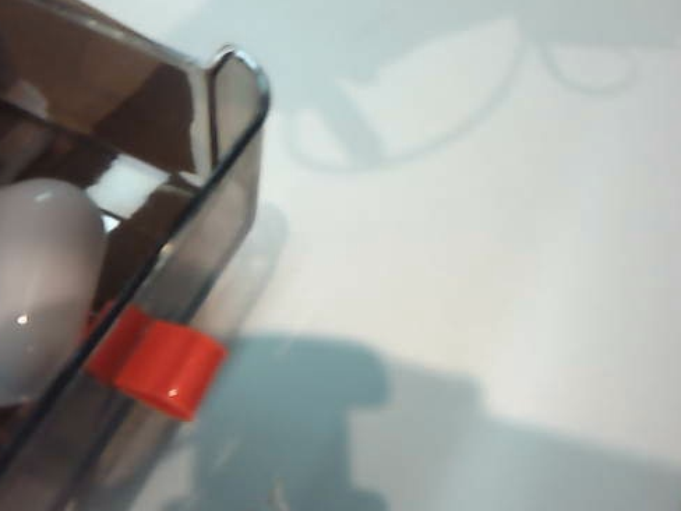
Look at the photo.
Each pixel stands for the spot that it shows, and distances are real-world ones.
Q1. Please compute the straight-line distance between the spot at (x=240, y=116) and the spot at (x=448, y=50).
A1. 24.4 cm

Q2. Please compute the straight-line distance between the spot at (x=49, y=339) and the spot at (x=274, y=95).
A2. 23.8 cm

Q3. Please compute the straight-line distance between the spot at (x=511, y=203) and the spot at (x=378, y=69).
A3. 10.6 cm

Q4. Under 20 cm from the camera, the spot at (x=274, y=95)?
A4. no

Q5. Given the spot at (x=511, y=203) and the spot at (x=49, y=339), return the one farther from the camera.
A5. the spot at (x=511, y=203)

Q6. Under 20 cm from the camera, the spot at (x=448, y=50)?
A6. no

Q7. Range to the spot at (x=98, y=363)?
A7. 11.2 cm

